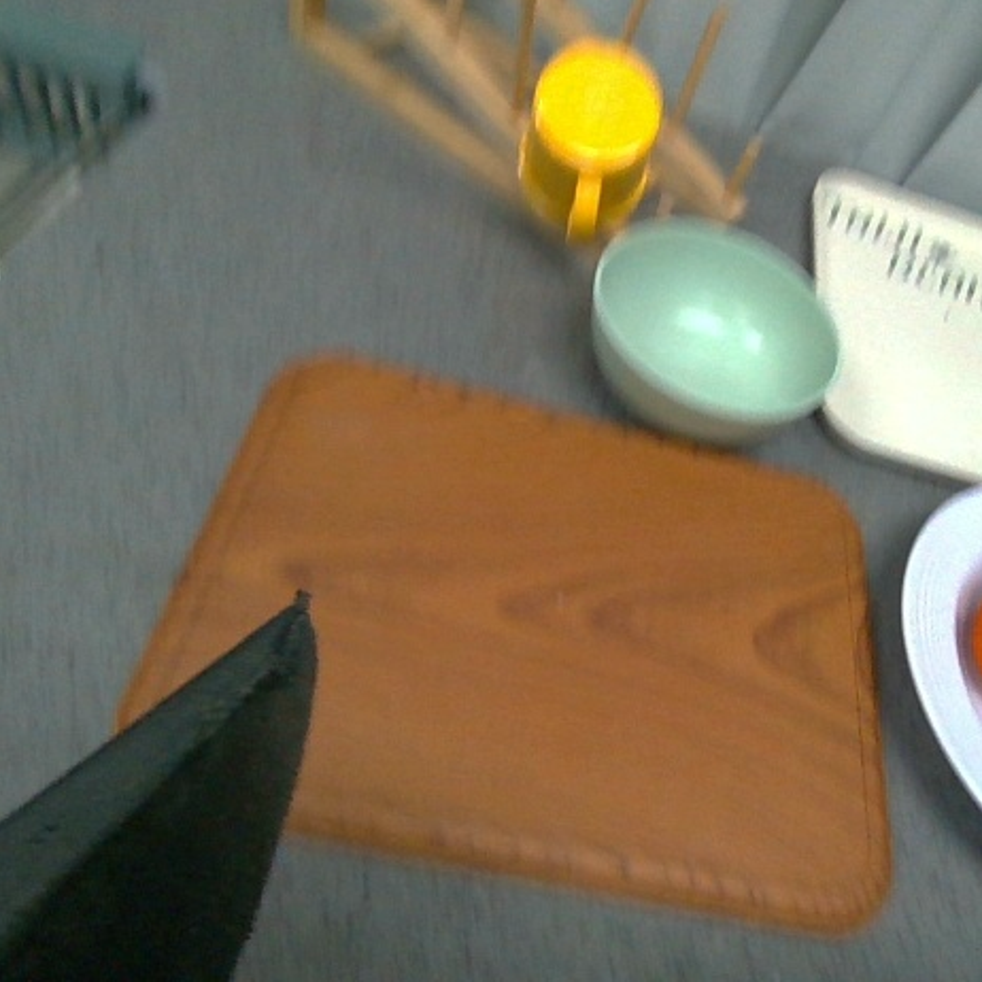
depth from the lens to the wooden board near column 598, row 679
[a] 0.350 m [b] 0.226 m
[a] 0.350 m
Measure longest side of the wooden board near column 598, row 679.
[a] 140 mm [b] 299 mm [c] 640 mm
[b] 299 mm
